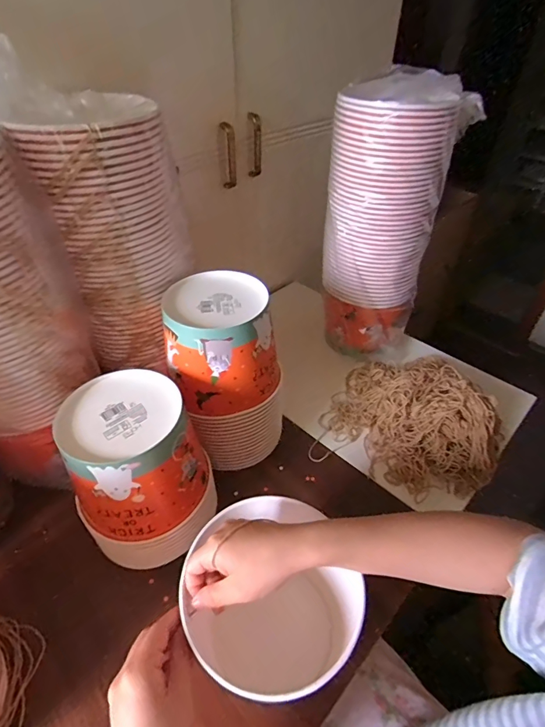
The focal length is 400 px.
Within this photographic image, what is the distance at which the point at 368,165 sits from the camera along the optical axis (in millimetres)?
557

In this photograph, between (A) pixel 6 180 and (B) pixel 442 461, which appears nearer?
(A) pixel 6 180

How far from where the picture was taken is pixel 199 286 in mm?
527

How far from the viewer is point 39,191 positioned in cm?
41.0

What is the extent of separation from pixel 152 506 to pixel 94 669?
17.9 centimetres

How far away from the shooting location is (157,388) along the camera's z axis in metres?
0.46

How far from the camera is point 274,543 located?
1.107 feet

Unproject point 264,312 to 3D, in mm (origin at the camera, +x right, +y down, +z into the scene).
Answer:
(-9, -61, 486)

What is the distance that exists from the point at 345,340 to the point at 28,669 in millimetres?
644

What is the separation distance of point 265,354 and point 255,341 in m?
0.03

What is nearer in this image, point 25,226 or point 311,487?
point 25,226

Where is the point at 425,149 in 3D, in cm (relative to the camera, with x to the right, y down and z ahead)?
(20.6, -28.8, 54.4)

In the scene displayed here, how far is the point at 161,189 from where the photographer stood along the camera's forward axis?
47.0 centimetres

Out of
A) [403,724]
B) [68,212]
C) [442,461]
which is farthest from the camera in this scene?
[442,461]

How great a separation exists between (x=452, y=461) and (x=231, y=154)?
61.4cm

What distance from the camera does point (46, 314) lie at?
0.43 metres

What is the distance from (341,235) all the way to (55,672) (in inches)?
26.16

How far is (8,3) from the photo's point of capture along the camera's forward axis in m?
0.68

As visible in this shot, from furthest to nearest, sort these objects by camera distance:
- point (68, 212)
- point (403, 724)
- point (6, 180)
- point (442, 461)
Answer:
point (442, 461), point (403, 724), point (68, 212), point (6, 180)

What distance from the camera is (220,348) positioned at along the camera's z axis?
1.545 feet

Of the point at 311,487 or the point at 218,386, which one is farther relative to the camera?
the point at 311,487

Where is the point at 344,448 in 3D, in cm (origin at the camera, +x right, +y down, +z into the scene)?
(11.5, 13.6, 64.5)

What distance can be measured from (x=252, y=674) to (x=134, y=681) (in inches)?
7.15
